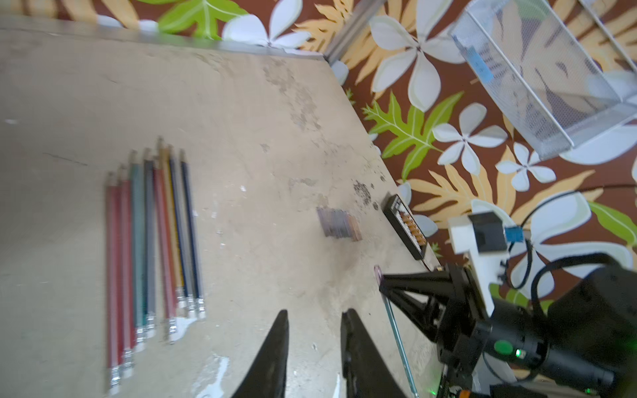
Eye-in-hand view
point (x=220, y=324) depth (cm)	24.3
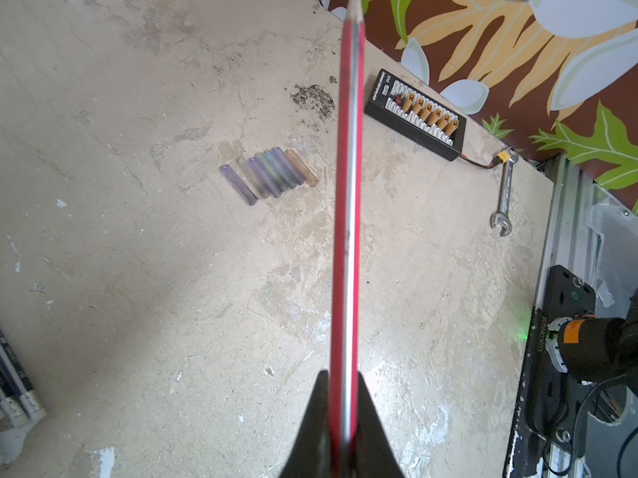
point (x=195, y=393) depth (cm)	22.6
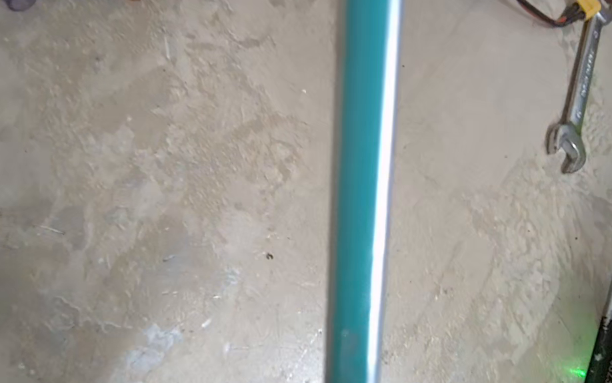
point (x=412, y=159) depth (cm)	24.3
